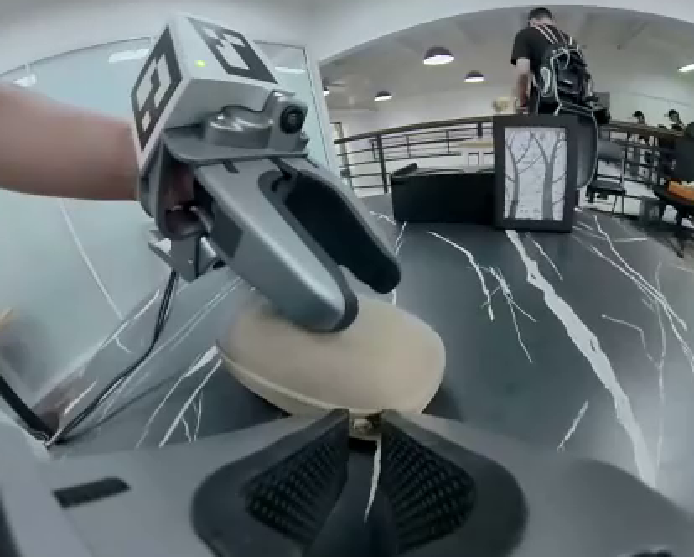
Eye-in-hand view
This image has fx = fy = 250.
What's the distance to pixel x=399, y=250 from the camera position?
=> 32.0 centimeters
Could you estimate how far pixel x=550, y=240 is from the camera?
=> 26.4 centimeters
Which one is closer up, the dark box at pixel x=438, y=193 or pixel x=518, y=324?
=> pixel x=518, y=324
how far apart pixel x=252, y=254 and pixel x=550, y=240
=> 34.1 centimeters
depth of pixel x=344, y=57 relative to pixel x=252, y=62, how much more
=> 276.3 centimeters
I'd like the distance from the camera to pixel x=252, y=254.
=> 10.2 centimeters
